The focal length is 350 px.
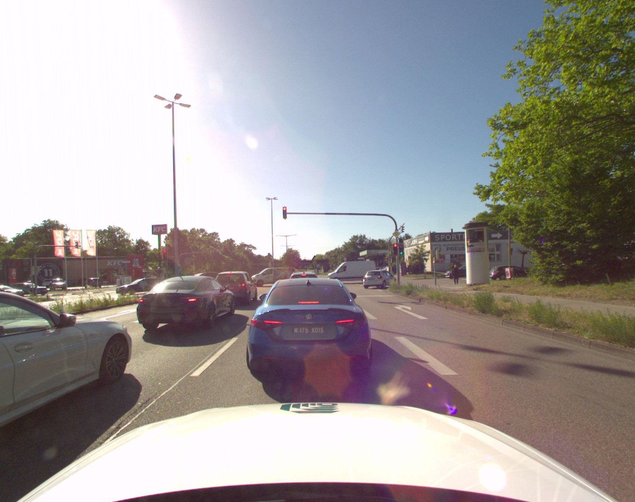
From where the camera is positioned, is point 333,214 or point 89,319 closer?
point 89,319

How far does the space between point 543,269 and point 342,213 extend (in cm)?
1260

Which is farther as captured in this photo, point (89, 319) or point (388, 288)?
point (388, 288)

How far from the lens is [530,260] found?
16836 millimetres

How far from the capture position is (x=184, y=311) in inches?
336

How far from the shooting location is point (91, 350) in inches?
166

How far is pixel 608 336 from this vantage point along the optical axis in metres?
6.70

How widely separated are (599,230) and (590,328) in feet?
26.5

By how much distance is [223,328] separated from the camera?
9.21m

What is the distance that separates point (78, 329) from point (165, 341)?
386 centimetres

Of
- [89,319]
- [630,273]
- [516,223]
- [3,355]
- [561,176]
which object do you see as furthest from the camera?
[516,223]

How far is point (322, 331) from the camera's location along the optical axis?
469 cm

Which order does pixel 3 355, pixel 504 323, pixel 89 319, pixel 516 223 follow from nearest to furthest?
1. pixel 3 355
2. pixel 89 319
3. pixel 504 323
4. pixel 516 223

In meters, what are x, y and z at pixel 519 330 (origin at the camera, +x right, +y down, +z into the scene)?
(5.00, 1.97, 8.86)

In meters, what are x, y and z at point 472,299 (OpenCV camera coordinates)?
(5.18, 1.61, 11.92)

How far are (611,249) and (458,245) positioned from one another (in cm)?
4197

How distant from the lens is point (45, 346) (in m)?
3.50

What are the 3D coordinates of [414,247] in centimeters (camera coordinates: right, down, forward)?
(1739, -43, 6465)

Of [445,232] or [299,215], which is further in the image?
[445,232]

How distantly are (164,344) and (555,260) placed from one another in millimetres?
15308

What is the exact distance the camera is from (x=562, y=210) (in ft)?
47.2

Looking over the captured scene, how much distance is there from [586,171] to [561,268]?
13.0ft

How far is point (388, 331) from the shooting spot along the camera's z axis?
8750mm
